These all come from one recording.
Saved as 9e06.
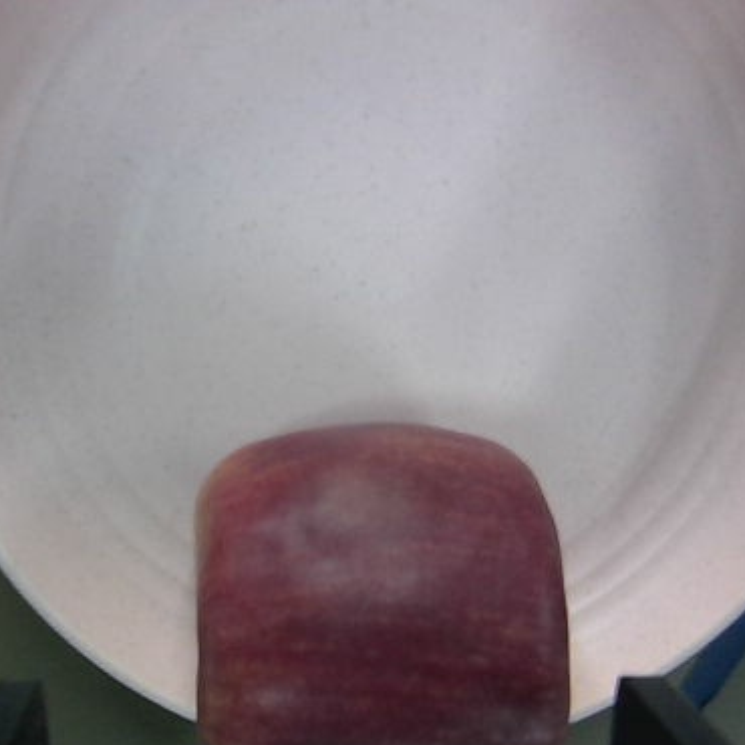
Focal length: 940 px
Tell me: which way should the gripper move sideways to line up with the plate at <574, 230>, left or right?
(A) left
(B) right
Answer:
(B) right
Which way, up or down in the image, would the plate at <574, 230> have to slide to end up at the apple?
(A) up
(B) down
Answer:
(B) down
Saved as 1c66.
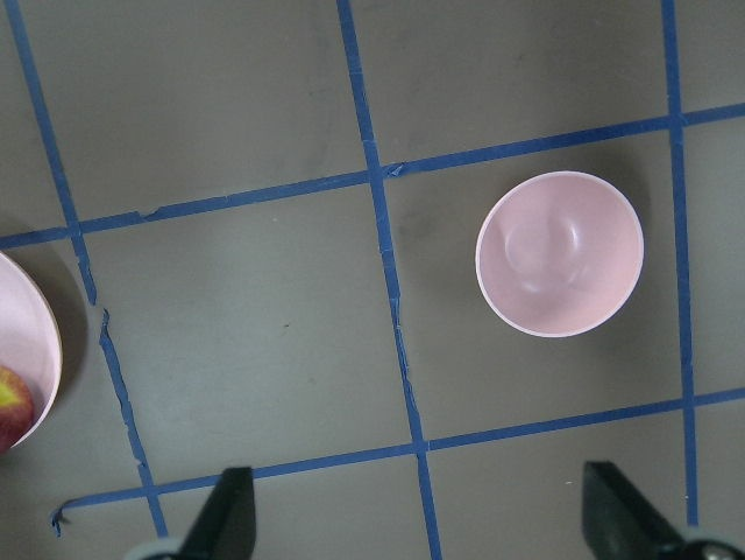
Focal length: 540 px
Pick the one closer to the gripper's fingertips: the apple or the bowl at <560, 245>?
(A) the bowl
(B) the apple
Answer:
(A) the bowl
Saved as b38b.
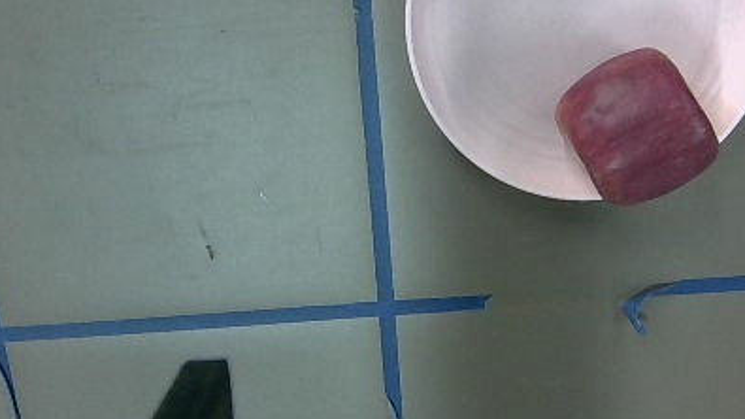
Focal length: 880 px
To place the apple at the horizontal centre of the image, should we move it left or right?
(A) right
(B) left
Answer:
(B) left
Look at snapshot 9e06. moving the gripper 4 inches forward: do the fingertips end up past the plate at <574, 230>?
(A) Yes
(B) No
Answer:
(A) Yes
